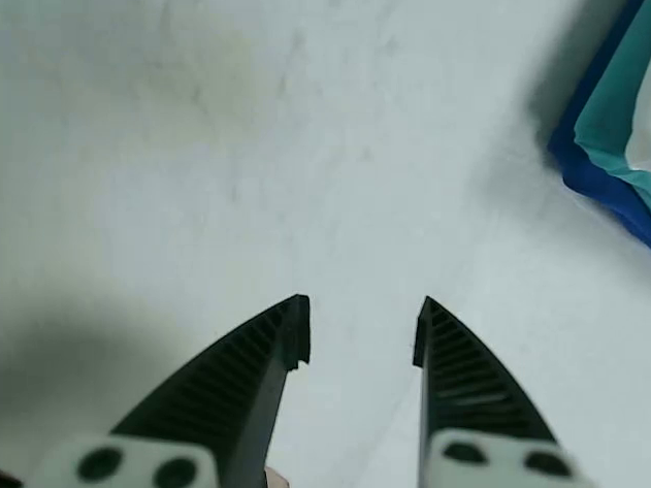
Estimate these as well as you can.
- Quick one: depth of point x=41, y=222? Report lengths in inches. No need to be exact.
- 9in.
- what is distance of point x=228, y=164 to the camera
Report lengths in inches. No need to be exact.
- 9in.
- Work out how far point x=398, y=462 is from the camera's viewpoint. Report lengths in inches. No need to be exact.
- 10in.
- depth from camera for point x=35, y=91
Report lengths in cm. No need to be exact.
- 21cm.
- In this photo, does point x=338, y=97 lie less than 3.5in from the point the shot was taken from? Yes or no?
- No.
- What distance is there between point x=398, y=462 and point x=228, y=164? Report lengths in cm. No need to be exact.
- 18cm.
